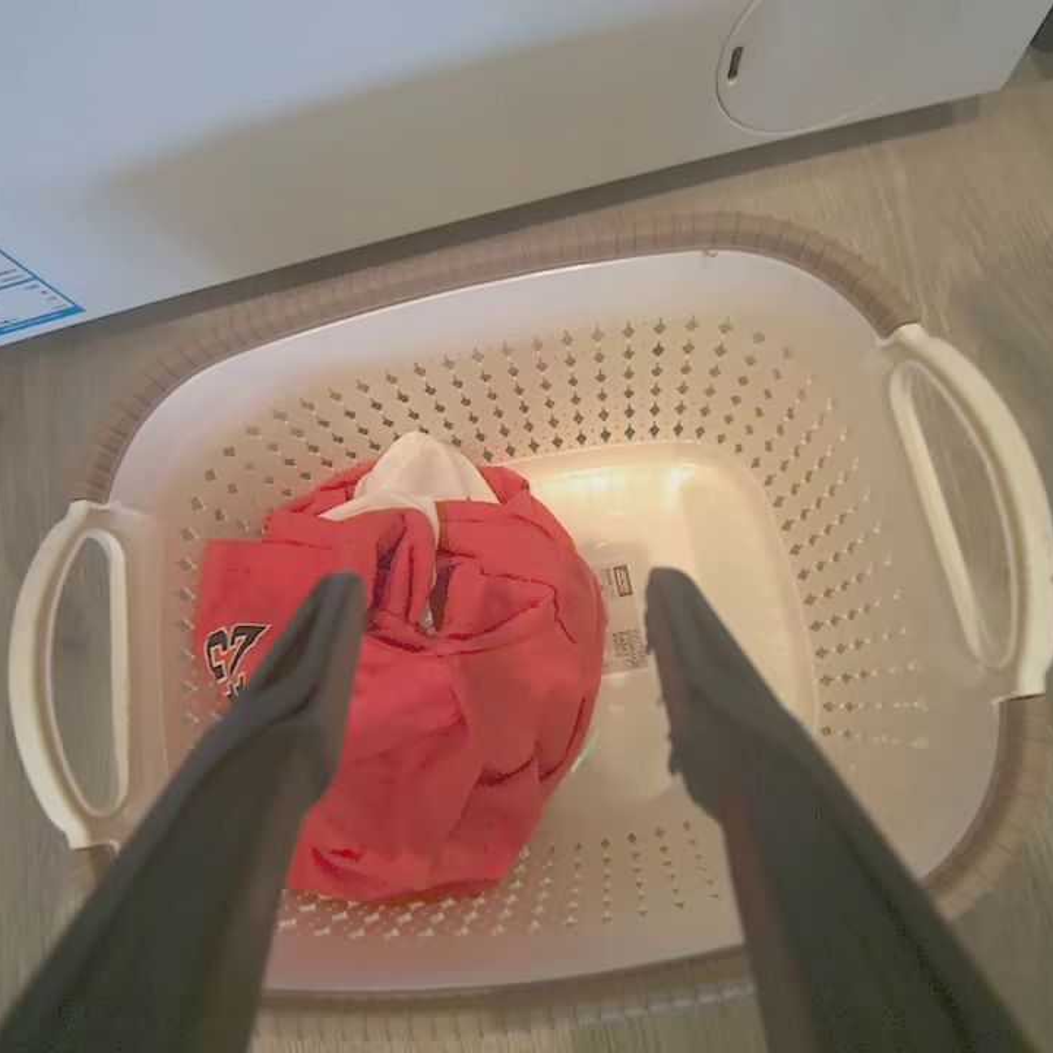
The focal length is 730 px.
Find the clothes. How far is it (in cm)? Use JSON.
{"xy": [459, 686], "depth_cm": 22.6}
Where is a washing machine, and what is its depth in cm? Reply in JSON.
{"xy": [325, 130], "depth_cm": 32.3}
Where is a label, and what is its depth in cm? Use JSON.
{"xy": [622, 616], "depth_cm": 34.9}
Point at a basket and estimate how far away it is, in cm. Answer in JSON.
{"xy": [647, 364], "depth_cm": 30.8}
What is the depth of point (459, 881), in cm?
24.6
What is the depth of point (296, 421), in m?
0.304
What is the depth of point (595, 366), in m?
0.310
